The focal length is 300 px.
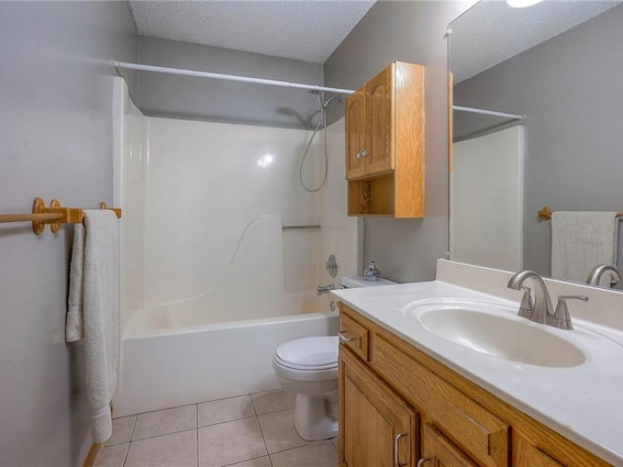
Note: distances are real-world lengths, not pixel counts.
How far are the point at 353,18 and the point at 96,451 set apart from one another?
2.96 metres

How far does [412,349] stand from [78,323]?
1085 millimetres

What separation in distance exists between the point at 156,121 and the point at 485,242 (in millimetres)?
2425

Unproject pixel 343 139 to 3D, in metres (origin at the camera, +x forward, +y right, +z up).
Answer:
(2.28, 0.24, 0.71)

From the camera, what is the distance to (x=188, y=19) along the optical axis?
2.18 m

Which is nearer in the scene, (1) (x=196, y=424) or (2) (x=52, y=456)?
(2) (x=52, y=456)

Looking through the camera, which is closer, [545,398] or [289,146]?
[545,398]

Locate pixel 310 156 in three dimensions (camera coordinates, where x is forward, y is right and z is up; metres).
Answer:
(2.85, -0.01, 0.72)

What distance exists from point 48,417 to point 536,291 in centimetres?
155

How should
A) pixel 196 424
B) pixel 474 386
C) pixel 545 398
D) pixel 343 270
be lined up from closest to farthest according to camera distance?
1. pixel 545 398
2. pixel 474 386
3. pixel 196 424
4. pixel 343 270

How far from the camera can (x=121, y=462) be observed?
1366mm

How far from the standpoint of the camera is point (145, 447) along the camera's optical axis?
1452 millimetres

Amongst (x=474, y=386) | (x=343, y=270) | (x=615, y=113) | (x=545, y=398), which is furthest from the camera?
(x=343, y=270)

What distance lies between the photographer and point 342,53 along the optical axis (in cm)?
246

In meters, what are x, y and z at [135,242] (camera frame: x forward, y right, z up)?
(2.10, -1.23, -0.06)

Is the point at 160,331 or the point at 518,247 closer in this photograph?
the point at 518,247

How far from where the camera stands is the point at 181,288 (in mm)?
2449

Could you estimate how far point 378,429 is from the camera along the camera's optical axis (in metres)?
0.92

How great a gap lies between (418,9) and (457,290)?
1419 mm

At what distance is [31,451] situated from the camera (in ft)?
2.74

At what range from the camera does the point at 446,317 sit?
1.05m

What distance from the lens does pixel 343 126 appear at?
2284 mm

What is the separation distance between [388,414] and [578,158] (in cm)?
93
